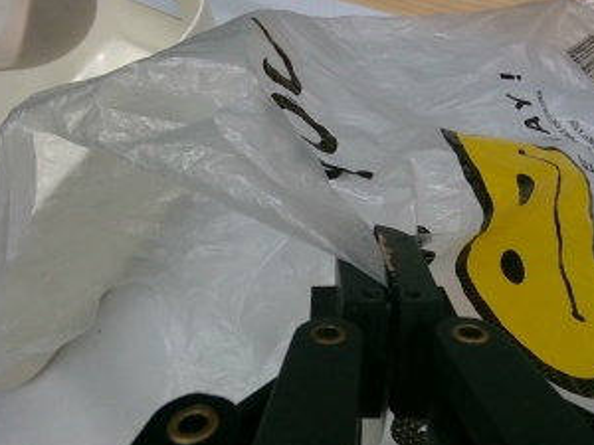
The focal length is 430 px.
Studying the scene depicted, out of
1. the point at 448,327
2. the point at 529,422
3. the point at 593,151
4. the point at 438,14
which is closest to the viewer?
the point at 529,422

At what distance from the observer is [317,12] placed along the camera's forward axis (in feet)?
1.152

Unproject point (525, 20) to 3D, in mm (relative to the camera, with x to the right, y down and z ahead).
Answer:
(162, -143, 291)

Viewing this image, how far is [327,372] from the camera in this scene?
6.1 centimetres

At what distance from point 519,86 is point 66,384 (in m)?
0.344

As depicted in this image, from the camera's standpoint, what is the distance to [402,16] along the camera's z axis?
0.321m

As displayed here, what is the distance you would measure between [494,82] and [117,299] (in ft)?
0.938

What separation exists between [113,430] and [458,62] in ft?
1.046

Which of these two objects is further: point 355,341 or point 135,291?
point 135,291

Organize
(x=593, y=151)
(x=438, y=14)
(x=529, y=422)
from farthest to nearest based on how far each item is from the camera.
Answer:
(x=438, y=14)
(x=593, y=151)
(x=529, y=422)

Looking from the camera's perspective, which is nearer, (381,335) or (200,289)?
(381,335)

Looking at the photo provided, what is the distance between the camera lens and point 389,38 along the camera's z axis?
0.310 meters

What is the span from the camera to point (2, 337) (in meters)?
0.228

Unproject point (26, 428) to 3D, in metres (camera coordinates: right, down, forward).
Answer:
(-0.161, 0.124, 0.268)

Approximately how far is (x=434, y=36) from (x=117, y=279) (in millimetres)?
274

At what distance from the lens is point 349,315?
78 millimetres

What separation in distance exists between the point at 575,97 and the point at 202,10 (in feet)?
0.755

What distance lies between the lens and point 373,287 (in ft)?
0.276

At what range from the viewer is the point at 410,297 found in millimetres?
77

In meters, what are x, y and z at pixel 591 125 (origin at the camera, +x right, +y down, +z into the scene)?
(0.177, -0.058, 0.244)

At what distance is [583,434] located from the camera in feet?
0.153

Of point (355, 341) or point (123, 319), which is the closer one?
point (355, 341)
